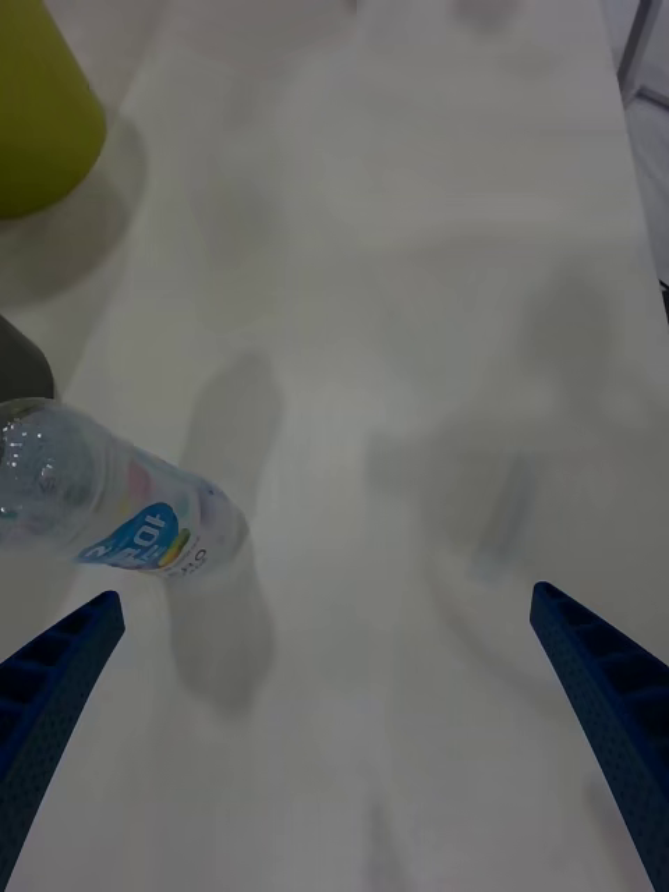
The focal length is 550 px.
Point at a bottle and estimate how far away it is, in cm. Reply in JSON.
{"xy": [70, 484], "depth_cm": 20.7}
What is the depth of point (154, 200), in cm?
46.0
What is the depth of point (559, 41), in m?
0.419
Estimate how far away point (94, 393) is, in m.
0.417
